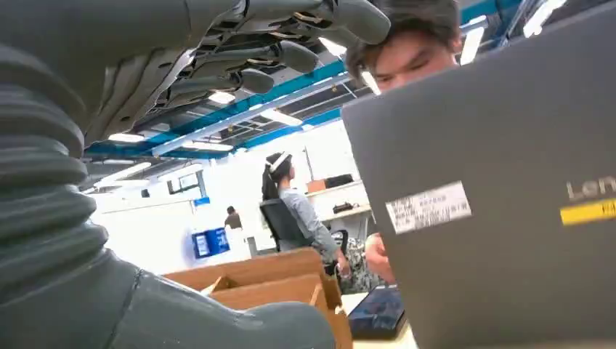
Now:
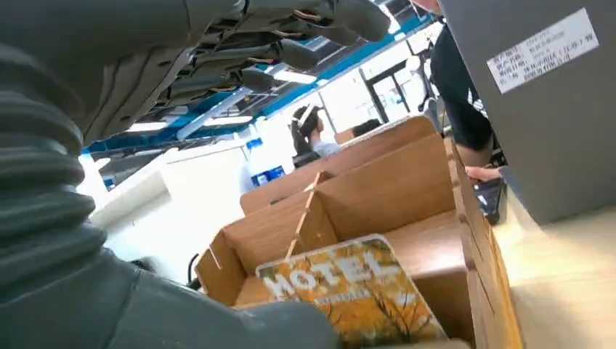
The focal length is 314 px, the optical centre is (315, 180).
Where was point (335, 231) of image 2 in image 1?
hidden
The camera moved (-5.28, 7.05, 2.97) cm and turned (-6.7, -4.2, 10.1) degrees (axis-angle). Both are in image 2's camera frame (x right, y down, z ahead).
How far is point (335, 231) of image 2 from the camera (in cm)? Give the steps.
In image 1: hidden, so can't triangulate
Estimated depth ≈ 25.1 cm
